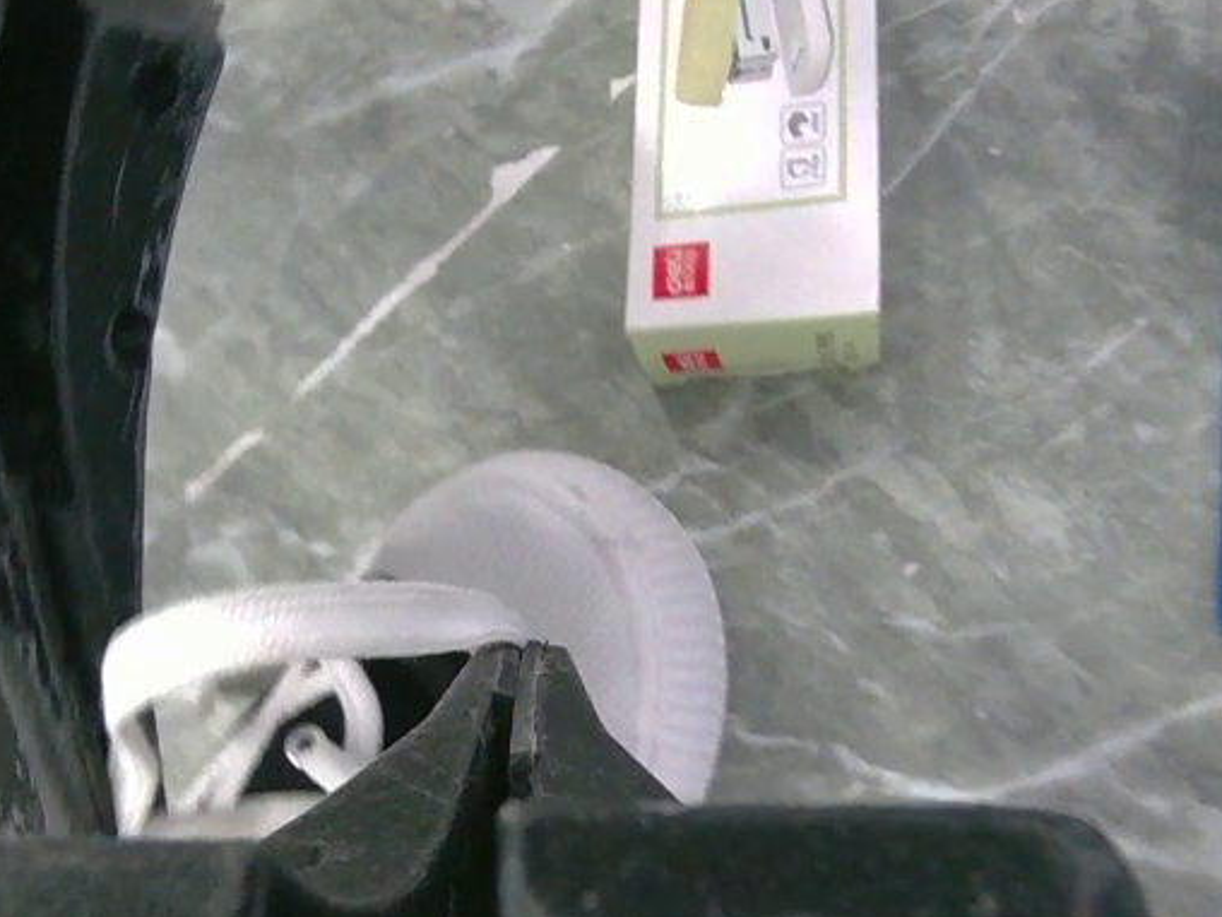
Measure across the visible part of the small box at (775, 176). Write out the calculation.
Physical span: about 5.3 cm
Edges: (633, 176), (876, 176)
Span in pixels = 876 - 633 = 243 px
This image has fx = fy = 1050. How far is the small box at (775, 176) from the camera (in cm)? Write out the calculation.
Distance from the camera = focal length * physical span / span in pixels = 1050 * 5.3 / 243 = 22.9 cm
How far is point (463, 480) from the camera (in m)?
0.232
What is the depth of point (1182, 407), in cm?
22.5
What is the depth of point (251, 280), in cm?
30.6
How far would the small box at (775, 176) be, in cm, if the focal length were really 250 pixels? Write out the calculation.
Distance from the camera = focal length * physical span / span in pixels = 250 * 5.3 / 243 = 5.5 cm
